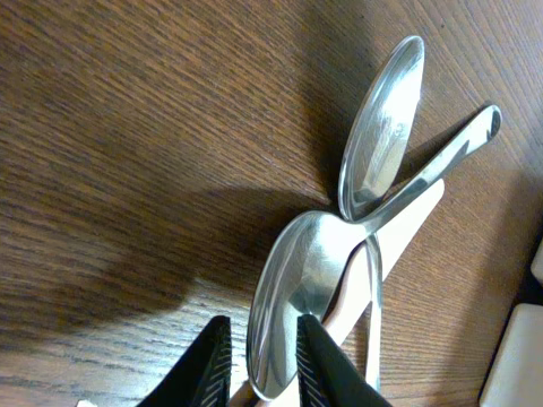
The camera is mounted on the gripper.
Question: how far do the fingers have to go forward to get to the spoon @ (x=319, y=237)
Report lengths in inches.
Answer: Roughly 1.3 inches

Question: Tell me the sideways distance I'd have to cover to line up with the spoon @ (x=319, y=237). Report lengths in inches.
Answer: 0.7 inches to the right

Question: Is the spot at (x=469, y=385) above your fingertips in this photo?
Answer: No

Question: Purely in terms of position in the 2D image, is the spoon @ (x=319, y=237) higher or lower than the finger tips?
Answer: Higher

